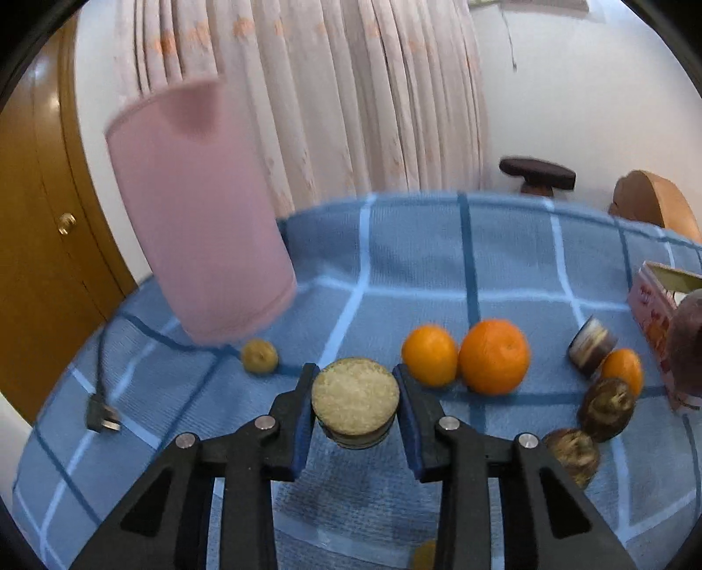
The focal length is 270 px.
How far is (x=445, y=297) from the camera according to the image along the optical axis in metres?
0.228

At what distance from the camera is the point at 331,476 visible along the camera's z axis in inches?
4.88

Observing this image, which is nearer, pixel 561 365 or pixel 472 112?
pixel 561 365

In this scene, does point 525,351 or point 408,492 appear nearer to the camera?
point 408,492

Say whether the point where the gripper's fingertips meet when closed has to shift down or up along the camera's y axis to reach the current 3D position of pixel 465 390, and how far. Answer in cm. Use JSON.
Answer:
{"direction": "down", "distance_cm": 2.1}

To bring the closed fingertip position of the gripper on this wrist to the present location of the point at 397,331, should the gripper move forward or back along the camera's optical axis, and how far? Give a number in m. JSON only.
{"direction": "forward", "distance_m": 0.075}

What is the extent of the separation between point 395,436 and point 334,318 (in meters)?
0.113

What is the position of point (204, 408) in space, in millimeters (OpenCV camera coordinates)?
(-110, 79, 168)

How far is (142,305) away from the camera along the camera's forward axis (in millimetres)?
266

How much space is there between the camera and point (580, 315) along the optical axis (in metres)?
0.175

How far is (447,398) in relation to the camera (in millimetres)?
151

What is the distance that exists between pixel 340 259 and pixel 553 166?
215.0 cm

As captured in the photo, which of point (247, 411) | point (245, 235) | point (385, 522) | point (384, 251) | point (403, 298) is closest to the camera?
point (385, 522)

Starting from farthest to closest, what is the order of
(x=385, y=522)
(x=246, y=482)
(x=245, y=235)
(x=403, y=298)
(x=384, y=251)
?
(x=384, y=251) → (x=403, y=298) → (x=245, y=235) → (x=385, y=522) → (x=246, y=482)

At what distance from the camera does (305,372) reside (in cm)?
10.7

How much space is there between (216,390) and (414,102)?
1.536m

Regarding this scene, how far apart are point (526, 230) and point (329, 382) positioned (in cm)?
24.5

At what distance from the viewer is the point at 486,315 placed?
0.662 feet

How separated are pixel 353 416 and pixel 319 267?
0.721 ft

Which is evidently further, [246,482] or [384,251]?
[384,251]

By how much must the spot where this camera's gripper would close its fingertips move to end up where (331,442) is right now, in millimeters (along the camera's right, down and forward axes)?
(-12, 46, 10)

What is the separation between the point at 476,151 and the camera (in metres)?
1.756

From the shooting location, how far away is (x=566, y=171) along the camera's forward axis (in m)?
1.334

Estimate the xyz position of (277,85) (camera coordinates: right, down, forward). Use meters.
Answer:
(-0.266, -0.761, 0.695)

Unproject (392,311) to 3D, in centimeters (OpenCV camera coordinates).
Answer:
(3.3, 0.8, 22.4)

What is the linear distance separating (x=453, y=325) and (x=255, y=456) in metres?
0.176

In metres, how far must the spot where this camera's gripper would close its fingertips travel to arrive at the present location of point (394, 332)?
0.081
